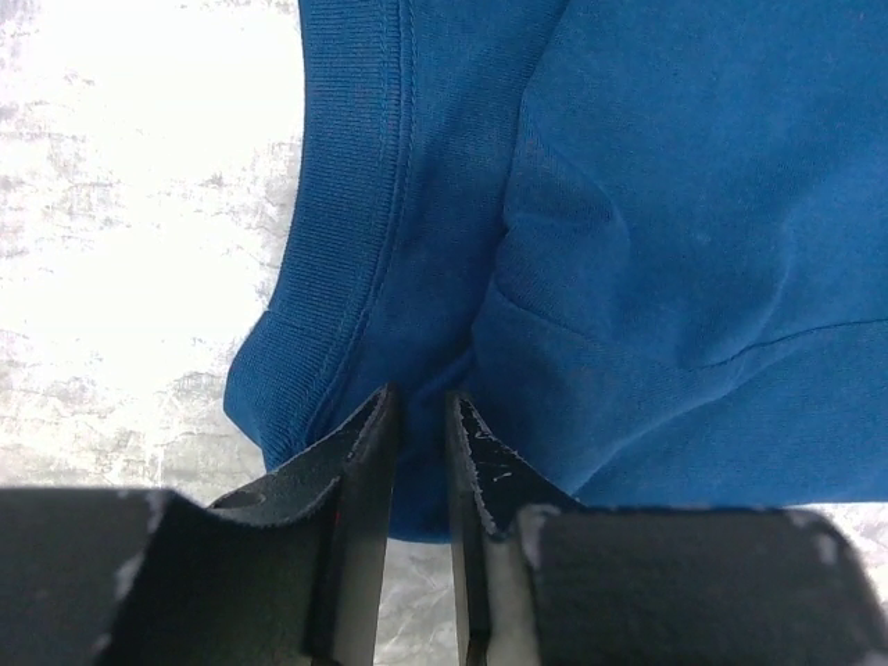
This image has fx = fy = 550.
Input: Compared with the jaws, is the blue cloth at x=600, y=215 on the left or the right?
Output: Right for the blue cloth at x=600, y=215.
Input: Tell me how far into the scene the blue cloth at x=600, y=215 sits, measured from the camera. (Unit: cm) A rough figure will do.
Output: Close to 14 centimetres.
